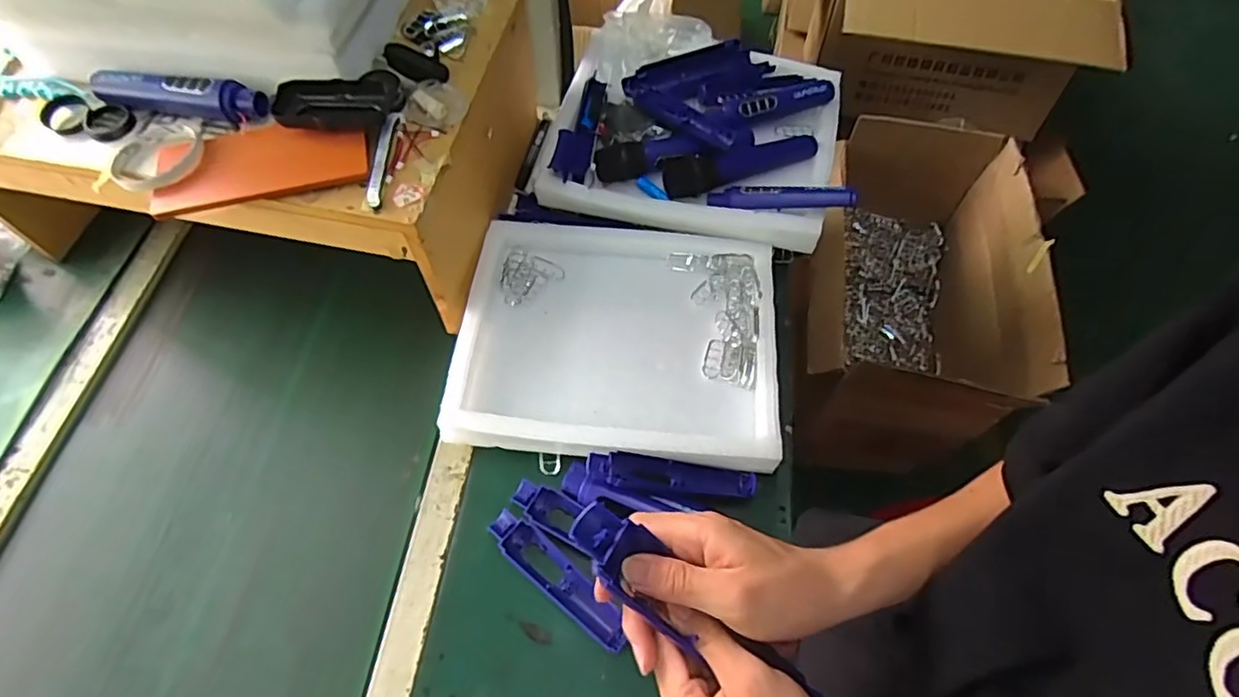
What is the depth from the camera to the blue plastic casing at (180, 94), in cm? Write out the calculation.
Edge pixels: (89, 80), (269, 108)
Physical span across the line of sight ≈ 18.1 cm
Span in pixels = √((269 - 89)² + (108 - 80)²) = 182 px
Focal length ≈ 620 px
Distance = focal length × physical span / span in pixels = 620 × 18.1 / 182 = 61.7 cm
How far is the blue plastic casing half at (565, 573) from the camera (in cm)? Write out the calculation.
Edge pixels: (495, 519), (626, 643)
Physical span across the line of sight ≈ 17.6 cm
Span in pixels = √((626 - 495)² + (643 - 519)²) = 180 px
Distance = focal length × physical span / span in pixels = 620 × 17.6 / 180 = 60.6 cm
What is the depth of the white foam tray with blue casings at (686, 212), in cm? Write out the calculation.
Edge pixels: (553, 123), (834, 172)
Physical span across the line of sight ≈ 38.1 cm
Span in pixels = √((834 - 553)² + (172 - 123)²) = 285 px
Distance = focal length × physical span / span in pixels = 620 × 38.1 / 285 = 82.9 cm
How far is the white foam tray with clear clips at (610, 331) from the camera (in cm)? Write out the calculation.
Edge pixels: (458, 329), (776, 357)
Physical span across the line of sight ≈ 36.6 cm
Span in pixels = √((776 - 458)² + (357 - 329)²) = 319 px
Distance = focal length × physical span / span in pixels = 620 × 36.6 / 319 = 71.1 cm
